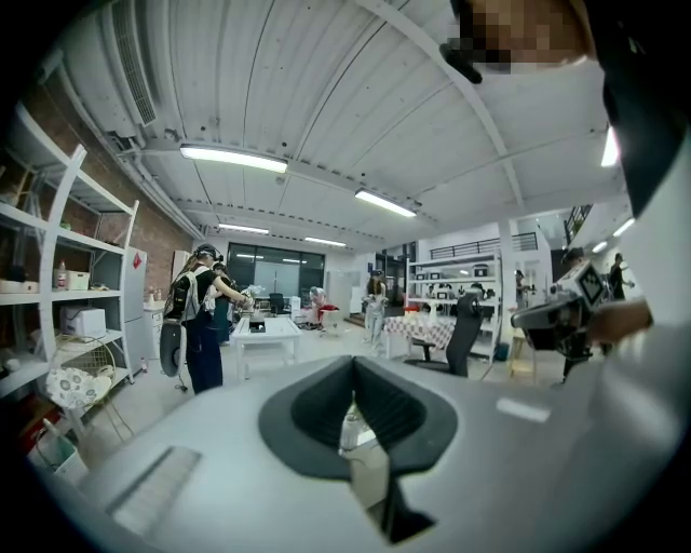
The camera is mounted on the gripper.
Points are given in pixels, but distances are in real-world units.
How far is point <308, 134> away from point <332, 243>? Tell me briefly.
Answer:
I'd say 3.0m.
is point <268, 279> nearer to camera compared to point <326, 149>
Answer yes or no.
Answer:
no
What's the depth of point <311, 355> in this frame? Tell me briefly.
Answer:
Around 2.6m.
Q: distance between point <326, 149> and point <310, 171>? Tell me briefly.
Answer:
Around 0.4m, point to point.
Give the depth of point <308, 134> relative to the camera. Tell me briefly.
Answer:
That's 1.4m.
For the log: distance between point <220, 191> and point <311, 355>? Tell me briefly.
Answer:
It's about 3.4m.
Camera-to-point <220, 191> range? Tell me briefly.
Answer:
Estimated at 2.3m.
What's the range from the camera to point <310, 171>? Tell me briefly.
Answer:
Estimated at 1.9m.
